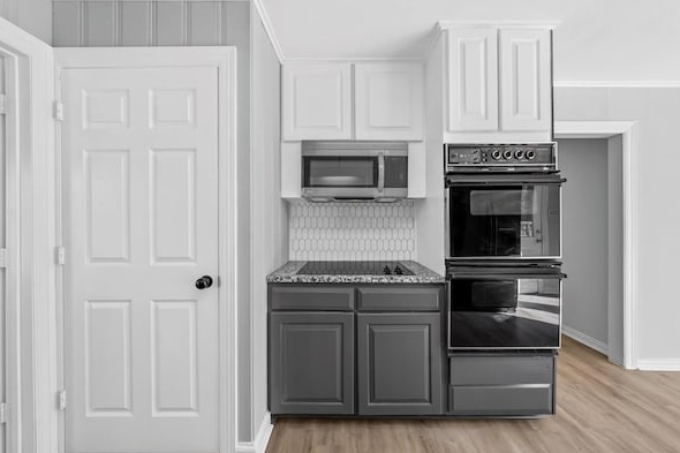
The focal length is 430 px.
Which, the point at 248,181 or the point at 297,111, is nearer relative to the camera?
the point at 248,181

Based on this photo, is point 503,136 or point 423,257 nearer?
point 503,136

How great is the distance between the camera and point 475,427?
256cm

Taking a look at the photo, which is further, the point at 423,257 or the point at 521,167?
the point at 423,257

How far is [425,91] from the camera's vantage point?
299 centimetres

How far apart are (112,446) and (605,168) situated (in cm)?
443

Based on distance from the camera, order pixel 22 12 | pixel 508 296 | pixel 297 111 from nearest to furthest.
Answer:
pixel 22 12, pixel 508 296, pixel 297 111

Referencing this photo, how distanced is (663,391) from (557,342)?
1.35 m

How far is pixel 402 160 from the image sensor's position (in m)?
2.98

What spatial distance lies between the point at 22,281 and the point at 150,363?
724mm

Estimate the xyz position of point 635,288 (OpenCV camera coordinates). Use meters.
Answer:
(2.48, 0.52, 3.54)

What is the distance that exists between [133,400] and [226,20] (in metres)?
2.04

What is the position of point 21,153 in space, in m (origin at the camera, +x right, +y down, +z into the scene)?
(-1.55, -0.35, 2.09)

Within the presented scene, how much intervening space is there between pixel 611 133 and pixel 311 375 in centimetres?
316

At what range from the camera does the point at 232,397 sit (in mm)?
2206

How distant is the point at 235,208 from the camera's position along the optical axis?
221 centimetres

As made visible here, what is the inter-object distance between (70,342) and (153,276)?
56 centimetres

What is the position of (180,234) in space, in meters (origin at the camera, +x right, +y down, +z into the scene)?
(-0.83, 0.04, 2.22)

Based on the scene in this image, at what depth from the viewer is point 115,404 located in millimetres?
2240

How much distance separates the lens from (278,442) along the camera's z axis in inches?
95.7

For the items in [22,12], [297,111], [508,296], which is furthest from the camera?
[297,111]

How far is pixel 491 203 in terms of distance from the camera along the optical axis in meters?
2.49

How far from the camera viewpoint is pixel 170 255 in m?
2.22
